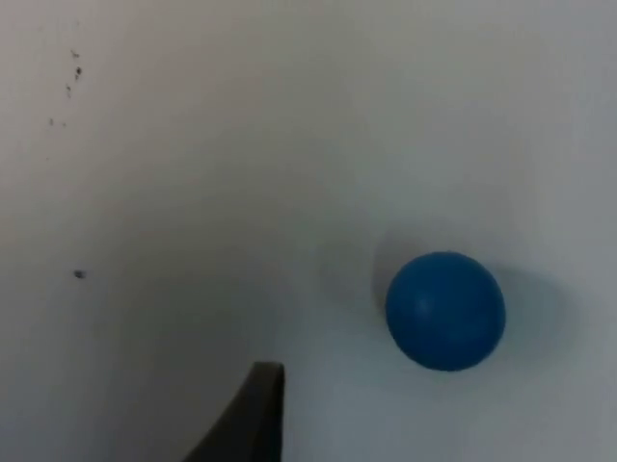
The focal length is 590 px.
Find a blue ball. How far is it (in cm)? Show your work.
Position in the image: (444, 302)
Endpoints: (445, 252), (445, 371)
Apparent size = 371 - 252 = 119 px
True size ≈ 4.2 cm
Depth = focal length · true size / apparent size = 590 · 4.2 / 119 = 20.8 cm
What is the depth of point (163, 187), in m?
0.226
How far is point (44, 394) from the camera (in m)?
0.233
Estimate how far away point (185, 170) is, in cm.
22.6
